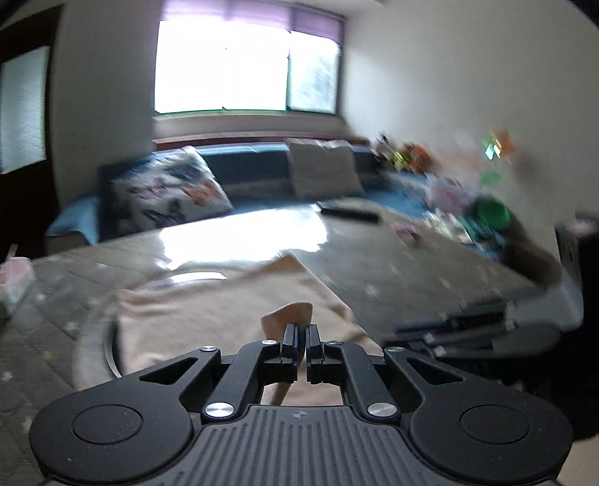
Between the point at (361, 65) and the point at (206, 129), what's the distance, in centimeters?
173.7 cm
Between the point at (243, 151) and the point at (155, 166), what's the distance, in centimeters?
62.8 cm
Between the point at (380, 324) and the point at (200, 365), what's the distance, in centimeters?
29.3 cm
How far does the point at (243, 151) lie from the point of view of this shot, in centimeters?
180.7 cm
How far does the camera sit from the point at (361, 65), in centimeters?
234.9 cm
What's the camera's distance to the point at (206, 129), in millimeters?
2227 mm
